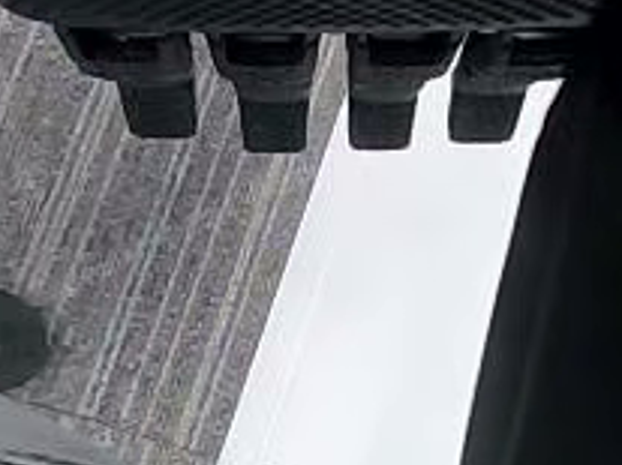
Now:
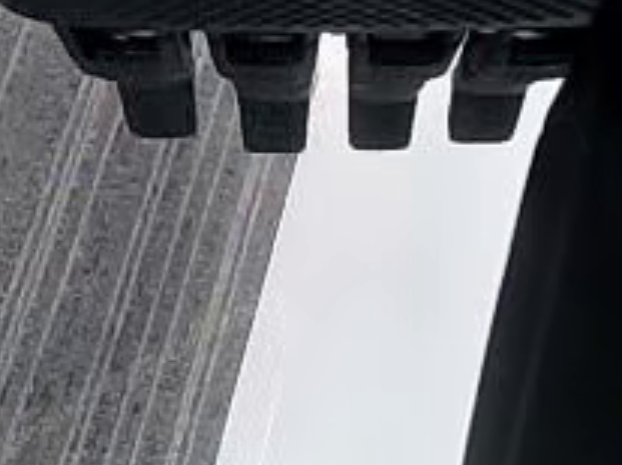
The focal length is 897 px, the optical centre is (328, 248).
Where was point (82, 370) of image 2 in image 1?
[142, 219]
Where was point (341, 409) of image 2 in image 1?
[387, 270]
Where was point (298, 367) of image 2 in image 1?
[352, 229]
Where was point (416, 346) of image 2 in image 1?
[466, 209]
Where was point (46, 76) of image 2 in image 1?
out of view
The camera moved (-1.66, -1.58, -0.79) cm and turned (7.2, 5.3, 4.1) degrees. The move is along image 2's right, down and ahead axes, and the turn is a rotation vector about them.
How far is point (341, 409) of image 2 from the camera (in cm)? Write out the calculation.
Same point in image 1: (387, 270)
Lens distortion: small
With the camera's turn undone = (387, 270) rotated by (-7.2, -5.3, -4.1) degrees = (310, 382)
Parallax in x = 310 − 341 = -31 px
Pixels from centre = 310 − 328 = -18 px
Depth = (focal length × move right − pixels from centre × move ahead) / parallax = (897 × (-1.66) − (-18) × (-0.79)) / (-31) = (-1489.02 − 14.22) / (-31) = -1503.24 / (-31) = 48.5 cm
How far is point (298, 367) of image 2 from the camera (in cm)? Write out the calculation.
Same point in image 1: (352, 229)
Lens distortion: small
With the camera's turn undone = (352, 229) rotated by (-7.2, -5.3, -4.1) degrees = (271, 343)
Parallax in x = 271 − 298 = -27 px
Pixels from centre = 271 − 328 = -57 px
Depth = (focal length × move right − pixels from centre × move ahead) / parallax = (897 × (-1.66) − (-57) × (-0.79)) / (-27) = (-1489.02 − 45.03) / (-27) = -1534.05 / (-27) = 56.8 cm
